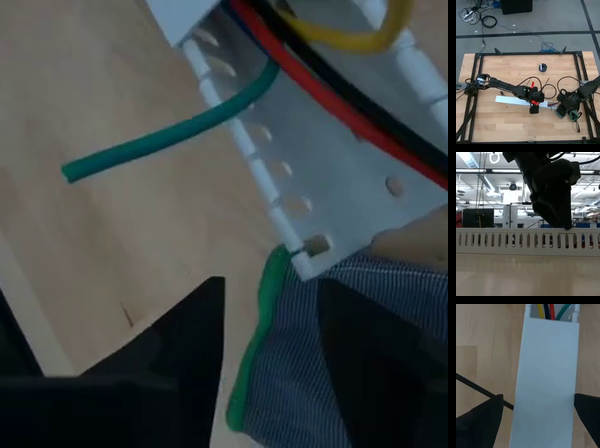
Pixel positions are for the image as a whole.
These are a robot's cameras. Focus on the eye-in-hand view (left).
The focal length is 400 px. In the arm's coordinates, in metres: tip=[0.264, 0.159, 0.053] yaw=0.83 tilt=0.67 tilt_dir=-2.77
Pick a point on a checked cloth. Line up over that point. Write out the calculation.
Checked cloth: pixel (416, 294)
Spot straight below the gripper: (339, 267)
Error right in the picture ≈ 0.030 m
Error up in the picture ≈ -0.003 m
Picture right, in the arm's axes = (cos(yaw), sin(yaw)) = (cos(0.83), sin(0.83)) = (0.675, 0.738)
Picture up, in the arm's axes = (-sin(yaw), cos(yaw)) = (-0.738, 0.675)
Move = error right · picture right + error up · picture up = 0.030 · (0.675, 0.738) + (-0.003) · (-0.738, 0.675) = (0.022, 0.020) m
Goal = tip + move = (0.264, 0.159) + (0.022, 0.020) = (0.286, 0.179) m
Distance to move = √(0.022² + 0.020²) = 0.030 m
Lined up to begin with (within 0.02 m)? 0.030 ≥ 0.02, so no
